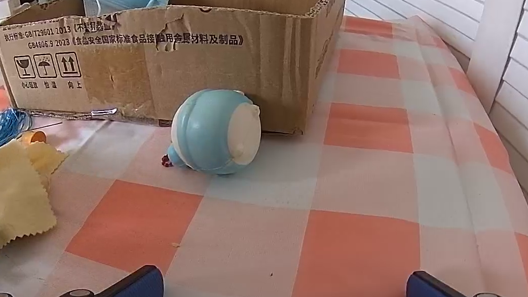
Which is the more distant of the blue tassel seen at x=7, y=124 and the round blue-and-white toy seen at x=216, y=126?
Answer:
The blue tassel
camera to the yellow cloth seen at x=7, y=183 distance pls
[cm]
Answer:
16.2 centimetres
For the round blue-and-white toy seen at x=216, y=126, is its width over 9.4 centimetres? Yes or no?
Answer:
No
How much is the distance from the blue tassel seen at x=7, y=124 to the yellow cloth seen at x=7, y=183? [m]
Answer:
0.121 metres
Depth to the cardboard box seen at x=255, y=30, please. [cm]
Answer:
18.6 centimetres
